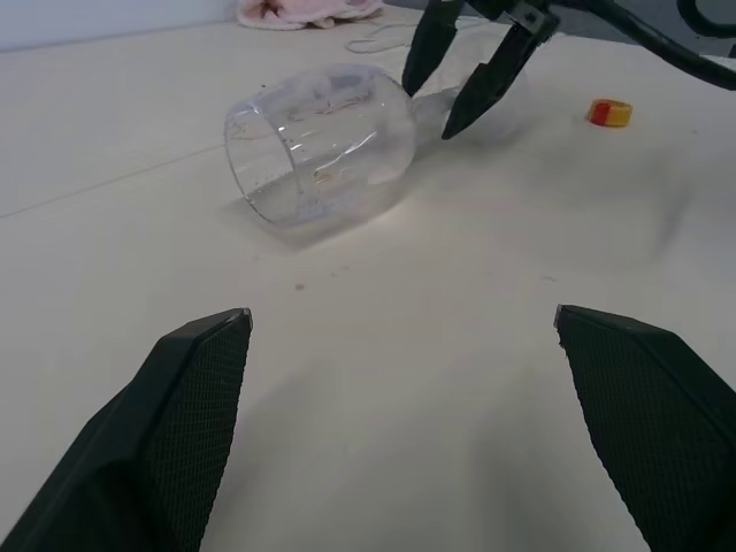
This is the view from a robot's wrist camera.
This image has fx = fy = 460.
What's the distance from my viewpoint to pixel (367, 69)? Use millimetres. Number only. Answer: 248
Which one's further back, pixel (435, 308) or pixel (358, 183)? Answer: pixel (358, 183)
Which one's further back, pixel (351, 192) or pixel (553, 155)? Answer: pixel (553, 155)
